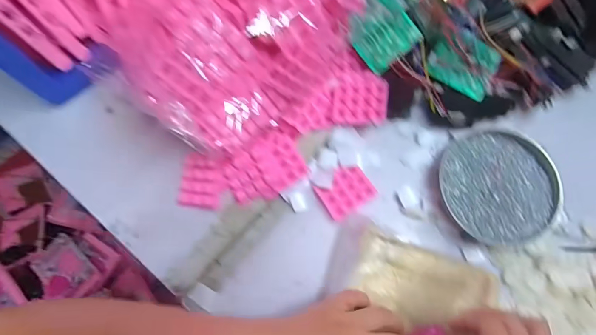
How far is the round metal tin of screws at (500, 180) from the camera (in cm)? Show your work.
Edges: (438, 187), (562, 187)
Physical span ≈ 14.3 cm
Apparent span = 562 - 438 = 124 px
Focal length ≈ 330 px
Distance from the camera = focal length * physical span / apparent span = 330 * 14.3 / 124 = 38.1 cm
